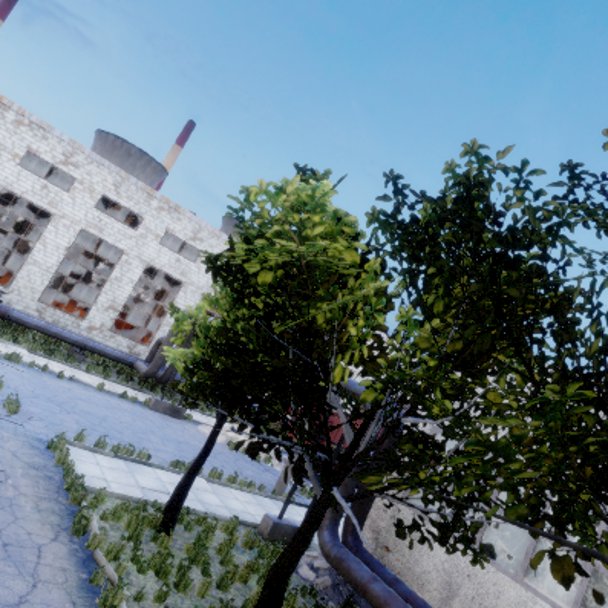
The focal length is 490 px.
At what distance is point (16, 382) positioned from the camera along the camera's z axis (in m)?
19.4

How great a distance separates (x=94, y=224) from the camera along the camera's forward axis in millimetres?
32068

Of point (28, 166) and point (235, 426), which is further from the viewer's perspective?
point (28, 166)

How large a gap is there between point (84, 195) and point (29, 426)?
783 inches

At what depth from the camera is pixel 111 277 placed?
109ft

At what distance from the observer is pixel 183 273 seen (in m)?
35.5

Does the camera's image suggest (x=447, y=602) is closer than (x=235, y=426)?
Yes

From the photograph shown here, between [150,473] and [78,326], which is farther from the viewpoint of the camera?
[78,326]

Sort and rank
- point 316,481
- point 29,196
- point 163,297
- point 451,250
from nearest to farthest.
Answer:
point 451,250, point 316,481, point 29,196, point 163,297

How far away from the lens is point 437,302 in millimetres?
5673

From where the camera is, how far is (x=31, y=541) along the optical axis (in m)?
9.70

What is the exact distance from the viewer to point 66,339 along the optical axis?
92.3 feet

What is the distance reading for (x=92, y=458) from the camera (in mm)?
15215

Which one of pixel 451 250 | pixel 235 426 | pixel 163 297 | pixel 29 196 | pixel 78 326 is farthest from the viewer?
pixel 163 297

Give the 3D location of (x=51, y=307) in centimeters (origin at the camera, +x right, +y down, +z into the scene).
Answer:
(-1538, 11, 3172)

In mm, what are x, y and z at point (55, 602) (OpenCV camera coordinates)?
(-3899, 4743, 8332)

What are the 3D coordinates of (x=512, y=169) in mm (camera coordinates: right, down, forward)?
(2503, -1616, 5607)

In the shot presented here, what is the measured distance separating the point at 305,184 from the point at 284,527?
10.2 m

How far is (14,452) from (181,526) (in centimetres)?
460

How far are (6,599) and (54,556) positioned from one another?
1.62 meters

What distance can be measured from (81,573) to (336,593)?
6797 millimetres

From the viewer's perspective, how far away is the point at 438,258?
559 cm

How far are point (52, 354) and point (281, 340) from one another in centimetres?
2373
